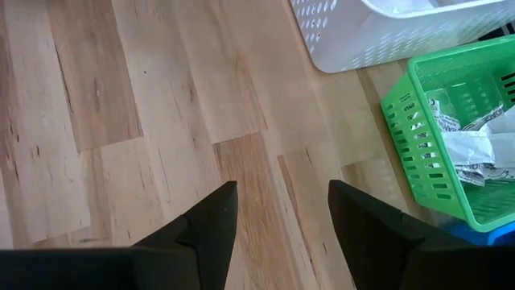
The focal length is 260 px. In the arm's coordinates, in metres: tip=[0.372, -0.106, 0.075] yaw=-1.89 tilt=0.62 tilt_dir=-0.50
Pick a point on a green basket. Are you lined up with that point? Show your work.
Green basket: pixel (455, 138)
Going straight down, the gripper lands at: (262, 198)
Gap right in the picture ≈ 0.147 m
Gap up in the picture ≈ 0.046 m
Picture right, in the arm's axes = (cos(yaw), sin(yaw)) = (cos(-1.89), sin(-1.89)) = (-0.314, -0.949)
Picture up, in the arm's axes = (-sin(yaw), cos(yaw)) = (0.949, -0.314)
Move = gap right × picture right + gap up × picture up = 0.147 × (-0.314, -0.949) + 0.046 × (0.949, -0.314) = (-0.003, -0.154) m
Target = tip + move = (0.372, -0.106) + (-0.003, -0.154) = (0.369, -0.260) m
Length of the move = √((-0.003)² + (-0.154)²) = 0.154 m
Lined up (within 0.02 m)? 0.154 ≥ 0.02, so no
